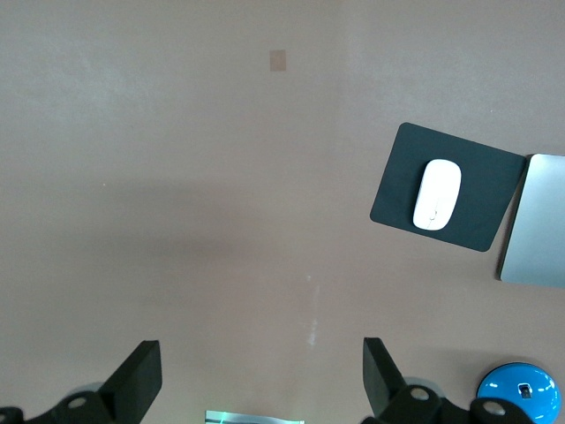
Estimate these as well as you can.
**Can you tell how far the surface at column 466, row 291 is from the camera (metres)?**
0.581 metres.

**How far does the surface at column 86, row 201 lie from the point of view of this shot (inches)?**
22.7 inches.

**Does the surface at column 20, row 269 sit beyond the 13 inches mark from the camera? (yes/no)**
Yes.

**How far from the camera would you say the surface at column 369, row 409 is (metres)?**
0.644 metres.

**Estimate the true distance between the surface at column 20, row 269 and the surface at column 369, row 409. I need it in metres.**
0.692 metres.

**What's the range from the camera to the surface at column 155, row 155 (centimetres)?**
55.3 centimetres.

